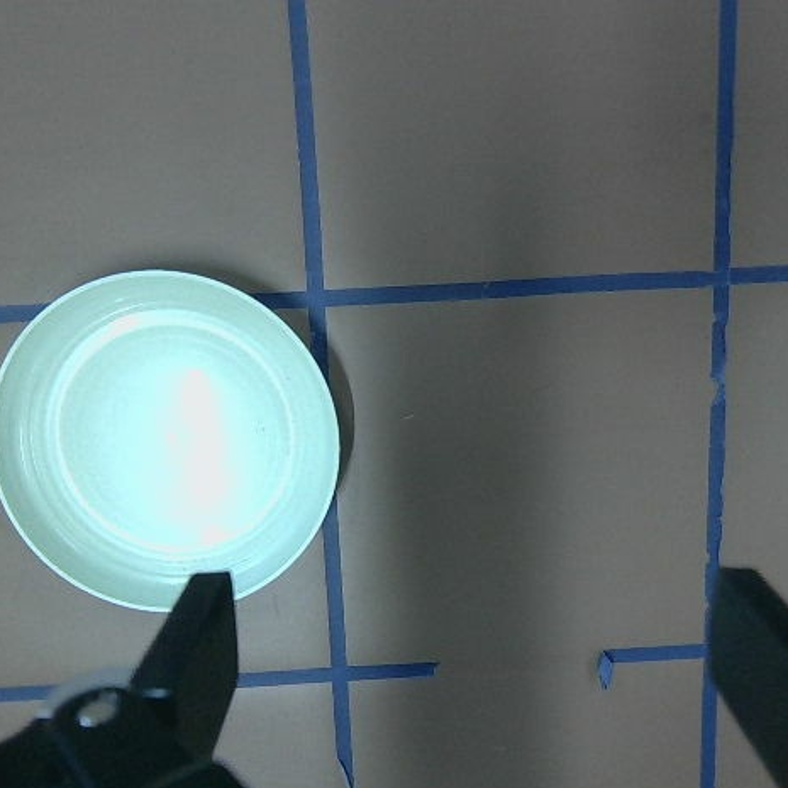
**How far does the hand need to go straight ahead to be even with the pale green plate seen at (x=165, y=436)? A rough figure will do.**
30 centimetres.

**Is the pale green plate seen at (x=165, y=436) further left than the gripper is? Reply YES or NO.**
YES.

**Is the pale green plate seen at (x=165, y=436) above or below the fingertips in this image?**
Above.

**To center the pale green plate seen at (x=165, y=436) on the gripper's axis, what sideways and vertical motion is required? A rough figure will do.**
Left 16 centimetres, down 4 centimetres.

